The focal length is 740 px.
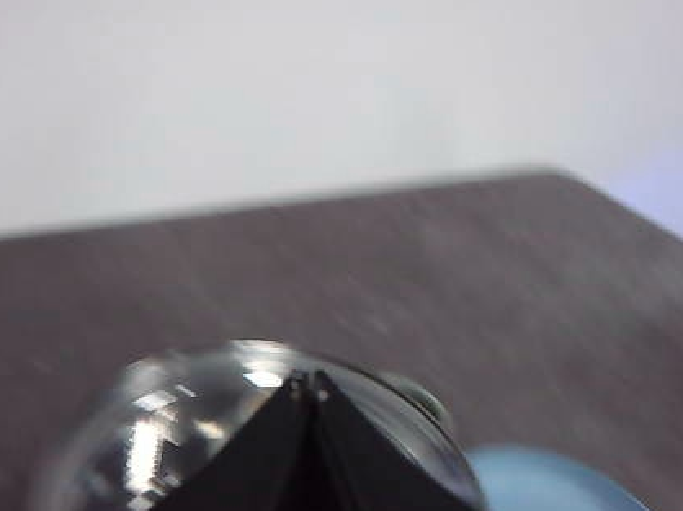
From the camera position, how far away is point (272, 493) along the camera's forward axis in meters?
0.088

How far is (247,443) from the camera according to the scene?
0.101 m

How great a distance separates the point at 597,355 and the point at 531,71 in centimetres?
50.0

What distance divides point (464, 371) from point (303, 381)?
2.070ft

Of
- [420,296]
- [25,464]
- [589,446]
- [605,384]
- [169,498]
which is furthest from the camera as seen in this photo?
[420,296]

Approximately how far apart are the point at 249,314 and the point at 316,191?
312 millimetres

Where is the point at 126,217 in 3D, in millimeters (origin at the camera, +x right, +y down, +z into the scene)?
(-255, -45, 869)

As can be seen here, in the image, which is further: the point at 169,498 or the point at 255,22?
the point at 255,22

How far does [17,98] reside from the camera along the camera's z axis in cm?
74.0

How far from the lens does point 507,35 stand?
3.447 ft

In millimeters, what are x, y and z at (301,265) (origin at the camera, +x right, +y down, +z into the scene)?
(-46, 11, 839)

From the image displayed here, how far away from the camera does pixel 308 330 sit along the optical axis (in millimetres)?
743

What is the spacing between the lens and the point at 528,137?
120.5 cm

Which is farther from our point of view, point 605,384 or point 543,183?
point 543,183

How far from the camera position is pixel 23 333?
665mm

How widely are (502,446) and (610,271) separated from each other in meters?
0.381

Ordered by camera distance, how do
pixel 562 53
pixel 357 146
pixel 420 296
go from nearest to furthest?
pixel 420 296 < pixel 357 146 < pixel 562 53

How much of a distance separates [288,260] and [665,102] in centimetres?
85.4

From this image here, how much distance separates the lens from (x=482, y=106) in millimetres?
1107

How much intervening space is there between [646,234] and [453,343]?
17.32 inches

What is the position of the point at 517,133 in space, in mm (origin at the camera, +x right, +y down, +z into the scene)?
(276, -194, 1182)

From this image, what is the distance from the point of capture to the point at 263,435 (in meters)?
0.103

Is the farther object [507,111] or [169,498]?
[507,111]
